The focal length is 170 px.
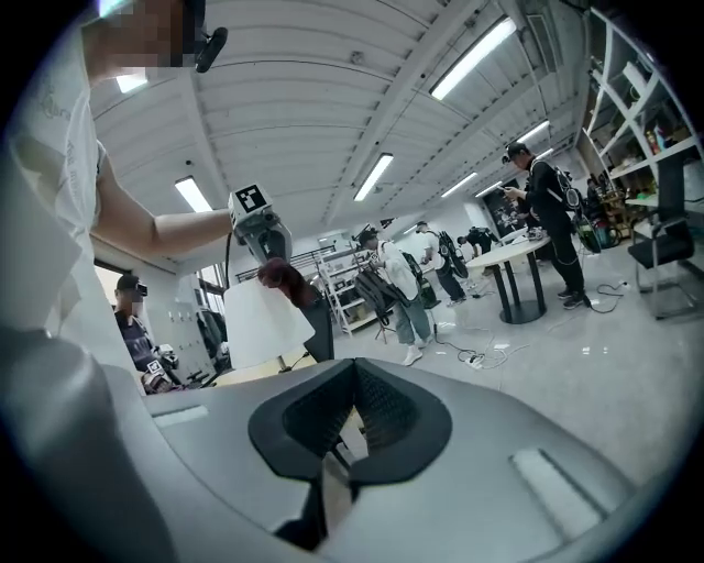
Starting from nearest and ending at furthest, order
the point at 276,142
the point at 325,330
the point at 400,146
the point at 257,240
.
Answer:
the point at 257,240, the point at 325,330, the point at 276,142, the point at 400,146

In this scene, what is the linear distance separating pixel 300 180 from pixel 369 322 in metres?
3.213

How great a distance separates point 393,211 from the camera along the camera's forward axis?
4728mm

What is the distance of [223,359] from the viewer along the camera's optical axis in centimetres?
312.5

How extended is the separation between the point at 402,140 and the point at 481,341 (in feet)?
9.991

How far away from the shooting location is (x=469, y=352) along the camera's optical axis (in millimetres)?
1332

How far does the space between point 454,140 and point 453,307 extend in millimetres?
3178

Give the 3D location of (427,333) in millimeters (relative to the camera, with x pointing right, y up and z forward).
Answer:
(849, -667, 1849)

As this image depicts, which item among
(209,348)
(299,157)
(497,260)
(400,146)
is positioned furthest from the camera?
(209,348)

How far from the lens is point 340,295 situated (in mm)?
3623

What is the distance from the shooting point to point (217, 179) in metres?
1.420

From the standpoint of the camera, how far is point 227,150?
4.255 feet

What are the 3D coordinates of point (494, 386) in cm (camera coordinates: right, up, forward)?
(94.0, -74.0, 81.8)

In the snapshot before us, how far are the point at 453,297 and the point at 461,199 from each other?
3324 millimetres

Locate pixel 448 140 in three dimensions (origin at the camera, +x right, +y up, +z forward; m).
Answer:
(1.757, 2.634, 2.402)

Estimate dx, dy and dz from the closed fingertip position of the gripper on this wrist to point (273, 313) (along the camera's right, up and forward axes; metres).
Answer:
(-0.156, -0.018, 0.198)

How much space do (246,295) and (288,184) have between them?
2744 mm

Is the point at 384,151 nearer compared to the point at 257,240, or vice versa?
the point at 257,240

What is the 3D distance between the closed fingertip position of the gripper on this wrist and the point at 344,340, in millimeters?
3370

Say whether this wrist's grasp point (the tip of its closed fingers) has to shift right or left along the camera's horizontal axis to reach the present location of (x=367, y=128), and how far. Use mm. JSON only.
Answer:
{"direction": "right", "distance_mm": 163}

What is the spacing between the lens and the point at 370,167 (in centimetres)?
265.2

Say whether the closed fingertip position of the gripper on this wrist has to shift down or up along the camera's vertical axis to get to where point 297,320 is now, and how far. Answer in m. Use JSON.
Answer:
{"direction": "down", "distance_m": 0.036}

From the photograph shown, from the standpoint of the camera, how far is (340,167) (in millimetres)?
2473

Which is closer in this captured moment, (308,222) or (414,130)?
(414,130)

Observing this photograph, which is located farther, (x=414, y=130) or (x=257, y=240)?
(x=414, y=130)

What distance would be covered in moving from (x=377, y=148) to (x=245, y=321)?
9.848 feet

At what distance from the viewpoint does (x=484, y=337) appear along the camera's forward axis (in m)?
1.419
